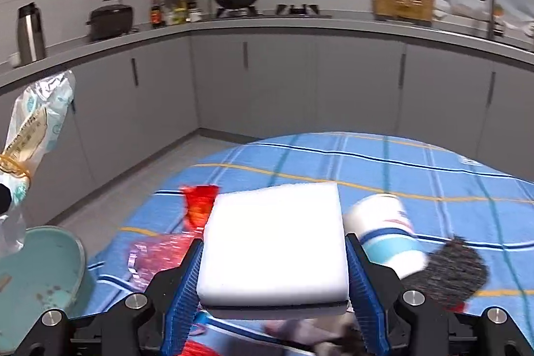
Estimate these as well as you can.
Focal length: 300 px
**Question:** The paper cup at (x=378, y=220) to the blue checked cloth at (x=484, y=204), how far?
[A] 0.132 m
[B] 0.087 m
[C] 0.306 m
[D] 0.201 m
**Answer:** [D]

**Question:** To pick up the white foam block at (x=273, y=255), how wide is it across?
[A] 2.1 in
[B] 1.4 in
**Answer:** [A]

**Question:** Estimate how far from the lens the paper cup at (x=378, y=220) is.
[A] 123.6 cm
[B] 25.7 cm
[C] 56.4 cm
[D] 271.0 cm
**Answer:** [B]

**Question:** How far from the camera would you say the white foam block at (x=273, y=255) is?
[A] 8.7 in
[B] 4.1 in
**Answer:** [B]

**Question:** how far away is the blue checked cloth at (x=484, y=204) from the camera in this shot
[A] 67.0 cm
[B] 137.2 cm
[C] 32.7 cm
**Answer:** [C]

